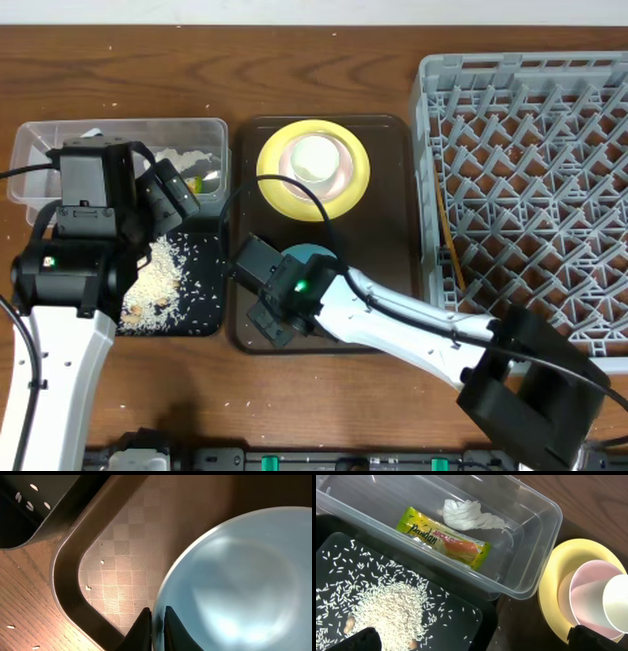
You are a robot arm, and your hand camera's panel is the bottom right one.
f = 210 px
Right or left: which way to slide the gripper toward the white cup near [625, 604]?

My answer: right.

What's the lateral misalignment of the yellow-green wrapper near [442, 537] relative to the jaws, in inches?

Best guess: 1.8 inches left.

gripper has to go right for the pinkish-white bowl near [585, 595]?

Yes

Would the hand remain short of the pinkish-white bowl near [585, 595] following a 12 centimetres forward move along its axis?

Yes

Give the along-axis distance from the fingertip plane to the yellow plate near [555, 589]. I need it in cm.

22.5 centimetres forward.

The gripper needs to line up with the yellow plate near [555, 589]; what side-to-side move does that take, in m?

Maybe 0.139 metres right.

